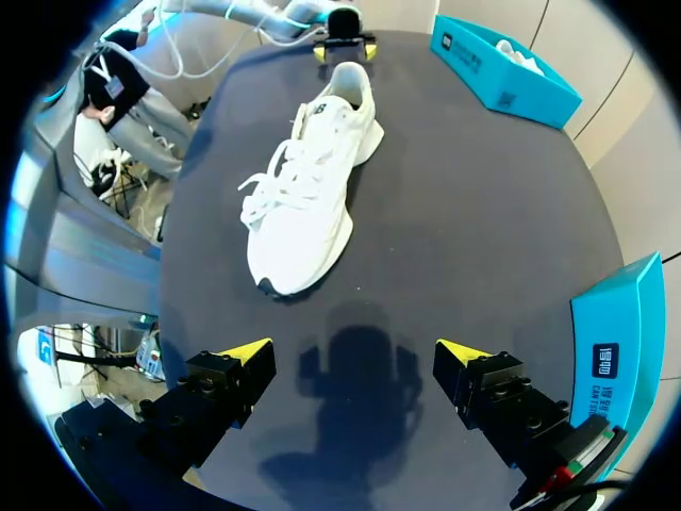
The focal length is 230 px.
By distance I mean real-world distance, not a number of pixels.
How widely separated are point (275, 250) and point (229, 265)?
0.107 metres

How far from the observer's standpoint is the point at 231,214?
0.278 metres

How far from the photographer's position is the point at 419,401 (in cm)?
21.0

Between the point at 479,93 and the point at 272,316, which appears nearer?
the point at 272,316

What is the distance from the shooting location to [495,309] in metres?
0.235

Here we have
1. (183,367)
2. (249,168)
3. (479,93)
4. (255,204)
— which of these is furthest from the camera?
(479,93)

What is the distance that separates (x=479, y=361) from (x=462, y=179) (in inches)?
11.17

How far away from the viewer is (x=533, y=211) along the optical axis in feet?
0.883

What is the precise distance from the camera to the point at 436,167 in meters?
0.289

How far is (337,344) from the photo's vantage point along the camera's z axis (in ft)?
0.759

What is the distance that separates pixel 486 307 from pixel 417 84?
45.0 cm

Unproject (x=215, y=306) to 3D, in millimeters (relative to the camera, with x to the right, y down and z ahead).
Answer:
(-180, 57, 244)

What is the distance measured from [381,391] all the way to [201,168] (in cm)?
44.4

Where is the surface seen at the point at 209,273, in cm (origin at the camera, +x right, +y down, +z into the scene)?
(-19.7, 1.5, 25.6)

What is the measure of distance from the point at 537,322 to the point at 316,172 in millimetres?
337

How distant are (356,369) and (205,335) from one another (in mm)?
198

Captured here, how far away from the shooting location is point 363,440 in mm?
199

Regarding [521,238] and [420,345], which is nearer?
[420,345]

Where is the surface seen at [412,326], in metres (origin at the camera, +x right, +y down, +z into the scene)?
(0.063, 0.071, 0.234)

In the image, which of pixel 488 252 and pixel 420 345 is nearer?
pixel 420 345

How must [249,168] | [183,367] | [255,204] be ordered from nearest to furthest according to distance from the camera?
[255,204] < [183,367] < [249,168]

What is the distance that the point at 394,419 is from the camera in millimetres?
205

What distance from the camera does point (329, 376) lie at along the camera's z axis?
0.222 metres
